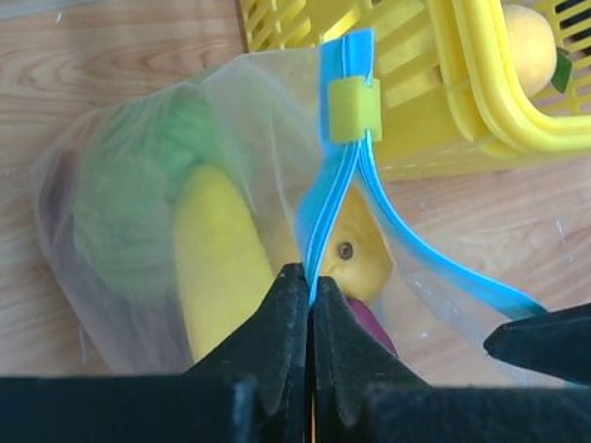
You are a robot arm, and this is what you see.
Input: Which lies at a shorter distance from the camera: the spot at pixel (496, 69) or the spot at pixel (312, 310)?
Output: The spot at pixel (312, 310)
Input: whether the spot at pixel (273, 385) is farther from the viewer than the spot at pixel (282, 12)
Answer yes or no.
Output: No
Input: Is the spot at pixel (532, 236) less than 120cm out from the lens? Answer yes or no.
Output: Yes
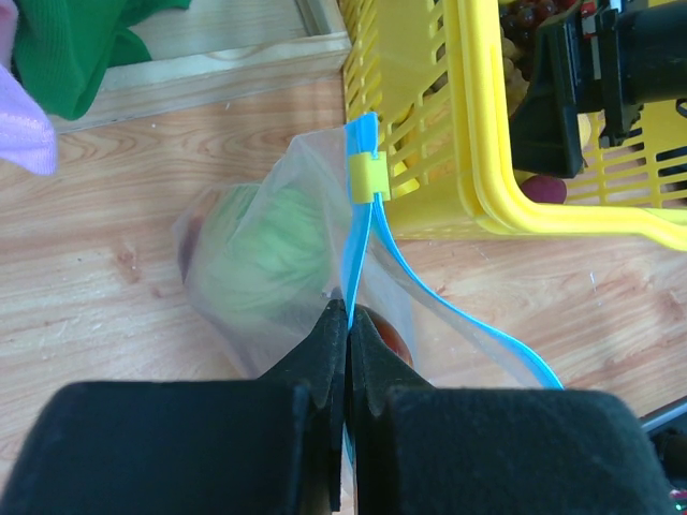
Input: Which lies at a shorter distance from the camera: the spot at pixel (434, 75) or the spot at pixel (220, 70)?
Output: The spot at pixel (434, 75)
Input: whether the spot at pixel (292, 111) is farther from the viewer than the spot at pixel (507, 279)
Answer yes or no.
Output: No
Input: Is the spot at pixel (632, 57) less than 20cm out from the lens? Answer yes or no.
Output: No
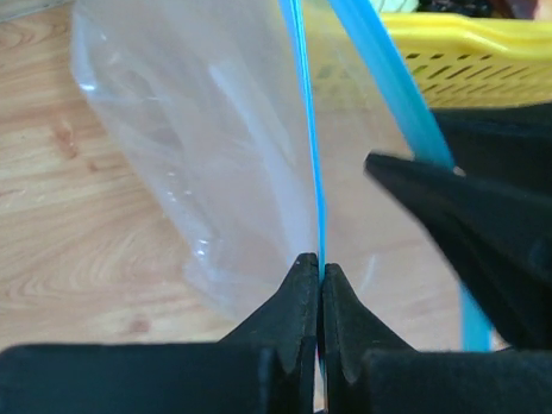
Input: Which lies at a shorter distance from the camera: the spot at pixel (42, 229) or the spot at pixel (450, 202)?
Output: The spot at pixel (450, 202)
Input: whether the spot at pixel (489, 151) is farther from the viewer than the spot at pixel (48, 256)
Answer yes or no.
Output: No
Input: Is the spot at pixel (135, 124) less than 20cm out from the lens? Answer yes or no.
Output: No
